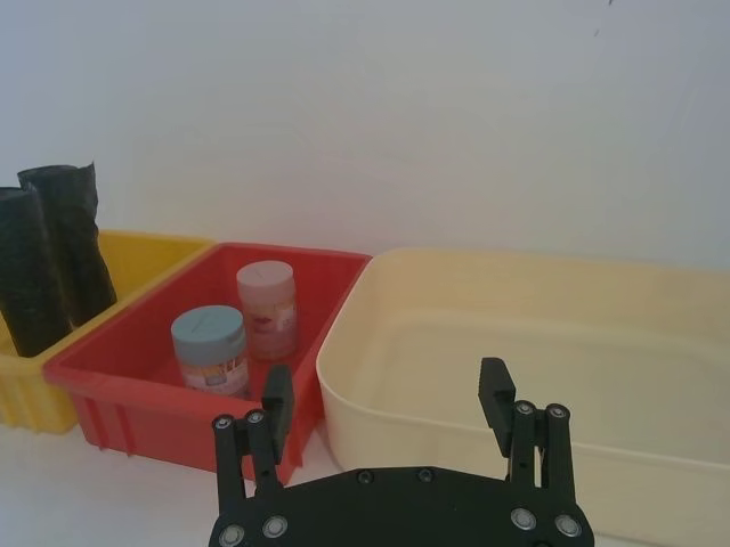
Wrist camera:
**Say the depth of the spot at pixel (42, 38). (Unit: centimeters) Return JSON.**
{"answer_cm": 49.1}

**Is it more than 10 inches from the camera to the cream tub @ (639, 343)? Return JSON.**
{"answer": true}

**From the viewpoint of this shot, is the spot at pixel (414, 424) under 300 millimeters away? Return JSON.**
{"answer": true}

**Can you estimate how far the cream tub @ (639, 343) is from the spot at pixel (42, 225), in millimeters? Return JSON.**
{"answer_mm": 505}

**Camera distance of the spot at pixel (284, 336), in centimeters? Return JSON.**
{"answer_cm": 38.7}

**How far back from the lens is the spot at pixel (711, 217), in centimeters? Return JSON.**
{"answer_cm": 39.6}

